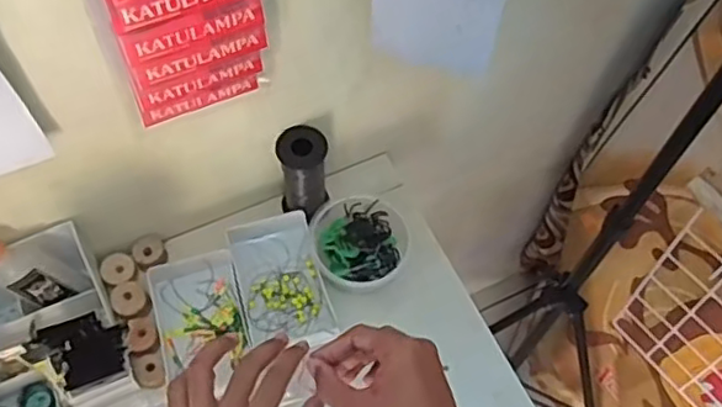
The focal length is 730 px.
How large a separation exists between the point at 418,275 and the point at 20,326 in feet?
1.23

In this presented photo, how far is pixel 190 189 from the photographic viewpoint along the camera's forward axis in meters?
0.71

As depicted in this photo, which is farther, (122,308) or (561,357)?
(561,357)

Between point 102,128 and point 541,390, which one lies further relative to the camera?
point 541,390

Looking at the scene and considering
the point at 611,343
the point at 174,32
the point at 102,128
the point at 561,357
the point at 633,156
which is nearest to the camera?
the point at 174,32

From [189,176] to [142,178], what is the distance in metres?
0.04

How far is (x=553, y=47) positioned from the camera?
0.83 metres

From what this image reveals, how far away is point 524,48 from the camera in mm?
816

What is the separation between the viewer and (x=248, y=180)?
725 millimetres

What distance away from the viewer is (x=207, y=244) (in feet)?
2.48

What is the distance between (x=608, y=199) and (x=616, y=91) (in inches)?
5.66

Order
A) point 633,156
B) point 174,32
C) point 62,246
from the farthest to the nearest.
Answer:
point 633,156 → point 62,246 → point 174,32

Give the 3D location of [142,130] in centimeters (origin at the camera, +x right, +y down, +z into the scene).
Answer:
(-17.7, -5.9, 58.7)

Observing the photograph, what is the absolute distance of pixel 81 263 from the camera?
2.199ft

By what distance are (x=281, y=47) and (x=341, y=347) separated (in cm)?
24.8

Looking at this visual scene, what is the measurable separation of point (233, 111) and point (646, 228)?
24.71 inches

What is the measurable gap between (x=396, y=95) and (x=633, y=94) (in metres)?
0.32

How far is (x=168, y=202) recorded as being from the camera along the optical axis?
0.72m

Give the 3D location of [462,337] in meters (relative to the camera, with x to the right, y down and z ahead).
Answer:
(0.099, 0.131, 0.710)

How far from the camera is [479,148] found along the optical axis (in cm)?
103.7

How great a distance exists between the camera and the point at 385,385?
491 millimetres

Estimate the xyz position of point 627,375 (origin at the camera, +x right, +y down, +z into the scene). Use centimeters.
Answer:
(42.6, 27.5, 115.8)

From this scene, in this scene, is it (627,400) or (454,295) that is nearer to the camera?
(454,295)
